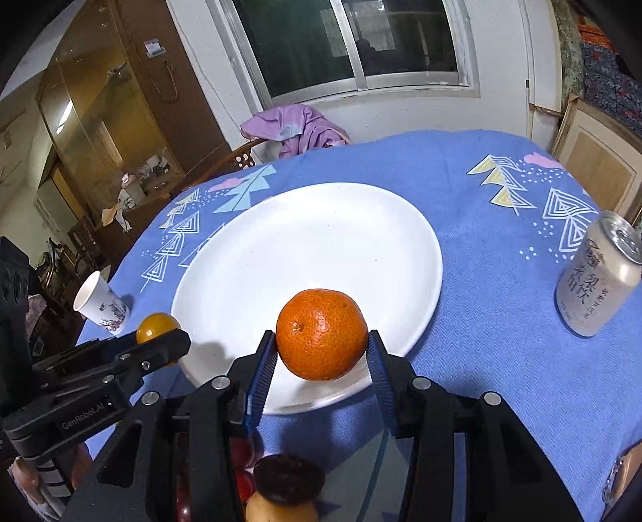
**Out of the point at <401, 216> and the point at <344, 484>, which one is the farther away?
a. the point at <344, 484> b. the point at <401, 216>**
b

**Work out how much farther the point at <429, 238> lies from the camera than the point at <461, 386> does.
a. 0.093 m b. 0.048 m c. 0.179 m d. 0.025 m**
b

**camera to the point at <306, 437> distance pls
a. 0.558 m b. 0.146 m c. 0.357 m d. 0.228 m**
b

